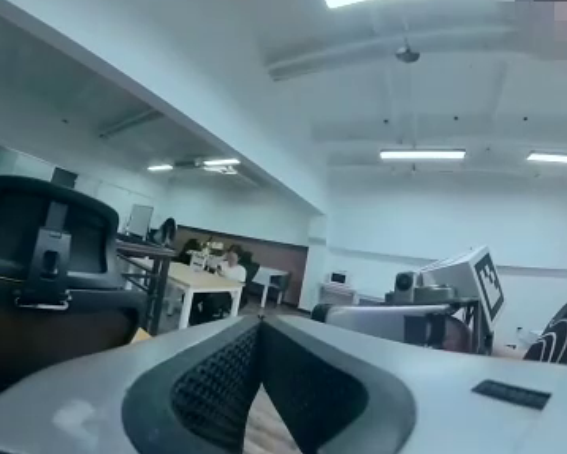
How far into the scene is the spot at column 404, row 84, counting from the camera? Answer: 302 cm
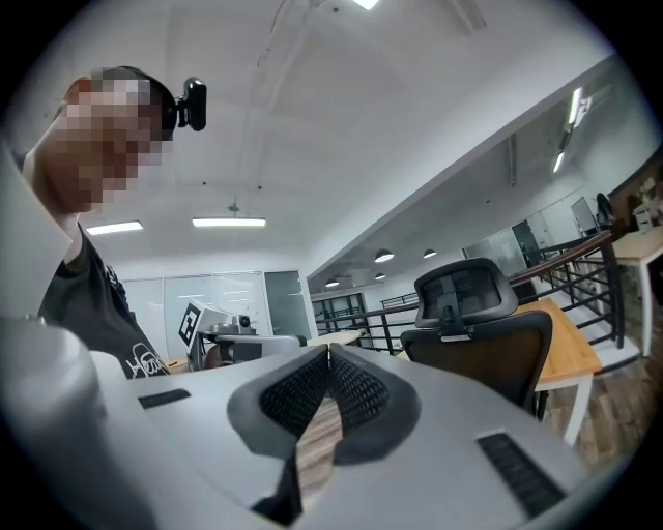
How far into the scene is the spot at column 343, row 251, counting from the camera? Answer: 310 cm
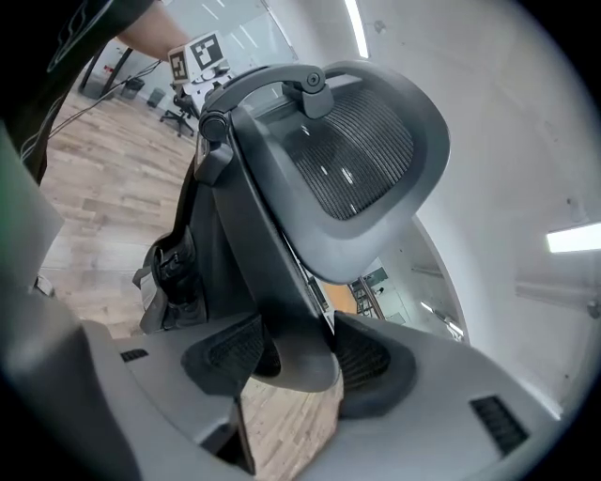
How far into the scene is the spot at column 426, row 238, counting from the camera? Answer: 189 cm
